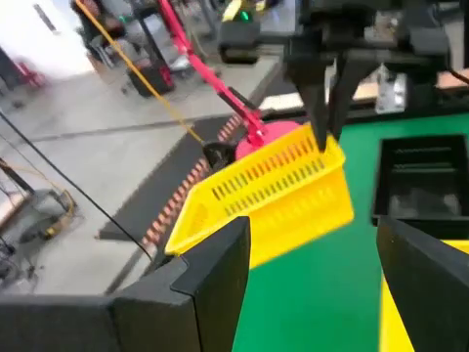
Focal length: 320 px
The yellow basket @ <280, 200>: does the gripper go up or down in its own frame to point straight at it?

down

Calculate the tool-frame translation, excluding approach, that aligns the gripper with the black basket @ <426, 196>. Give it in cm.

right: 18.6 cm / down: 11.3 cm

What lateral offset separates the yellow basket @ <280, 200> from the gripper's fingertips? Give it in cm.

left: 1.1 cm

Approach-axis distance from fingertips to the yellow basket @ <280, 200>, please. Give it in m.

0.112 m

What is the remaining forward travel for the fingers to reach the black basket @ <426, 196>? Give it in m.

0.302 m

